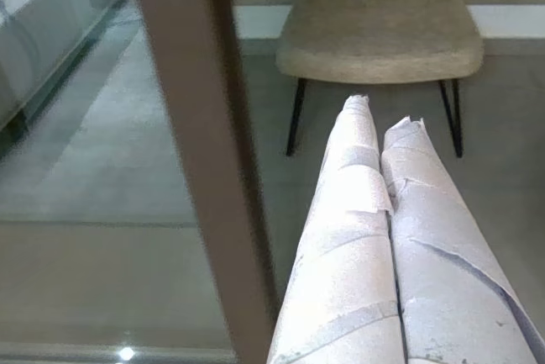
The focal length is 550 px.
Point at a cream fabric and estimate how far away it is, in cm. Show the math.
Pixel: (362, 37)
Endpoints: (281, 36), (478, 34)
Apparent size = sqrt((478 - 281)^2 + (36 - 34)^2) = 197 px
Physical size ≈ 62.0 cm
Distance from the camera = focal length * physical size / apparent size = 550 * 62.0 / 197 = 173.1 cm
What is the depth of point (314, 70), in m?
1.683
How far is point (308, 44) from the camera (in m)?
1.716
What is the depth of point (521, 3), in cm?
221.3
